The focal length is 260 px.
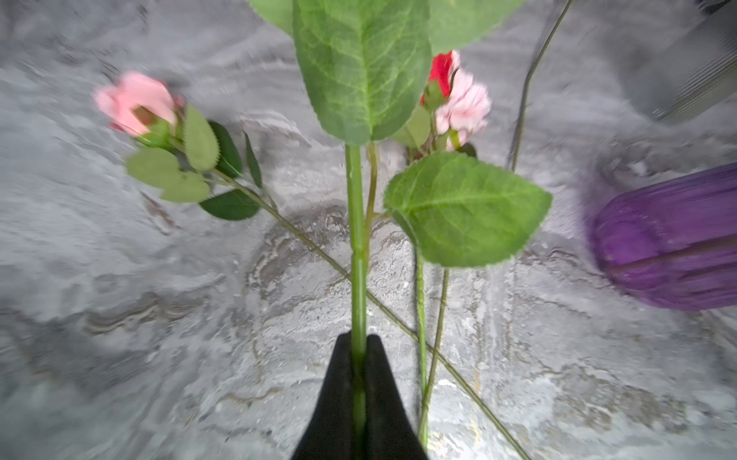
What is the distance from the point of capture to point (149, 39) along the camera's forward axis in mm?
300

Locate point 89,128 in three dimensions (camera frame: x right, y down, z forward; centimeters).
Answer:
(-27.1, -8.0, 25.5)

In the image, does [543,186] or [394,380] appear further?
[543,186]

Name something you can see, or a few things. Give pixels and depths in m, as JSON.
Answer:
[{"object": "pink bud", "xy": [135, 102], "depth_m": 0.221}]

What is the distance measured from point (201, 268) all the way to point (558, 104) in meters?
0.44

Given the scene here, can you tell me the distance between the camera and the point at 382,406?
65 millimetres

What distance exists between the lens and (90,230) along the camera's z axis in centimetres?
22.2

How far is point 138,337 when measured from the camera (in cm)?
19.9

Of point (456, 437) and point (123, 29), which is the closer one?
point (456, 437)

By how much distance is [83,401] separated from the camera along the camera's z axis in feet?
0.60

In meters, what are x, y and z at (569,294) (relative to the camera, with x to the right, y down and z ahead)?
(0.198, 0.072, 0.247)

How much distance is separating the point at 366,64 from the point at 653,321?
0.35 metres

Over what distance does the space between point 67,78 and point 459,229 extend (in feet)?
1.37

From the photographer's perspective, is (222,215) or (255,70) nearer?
(222,215)

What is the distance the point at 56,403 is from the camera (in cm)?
18.0

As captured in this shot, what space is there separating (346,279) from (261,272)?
7.5 cm

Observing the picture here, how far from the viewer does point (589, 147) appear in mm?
313

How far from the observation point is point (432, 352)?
0.22 m
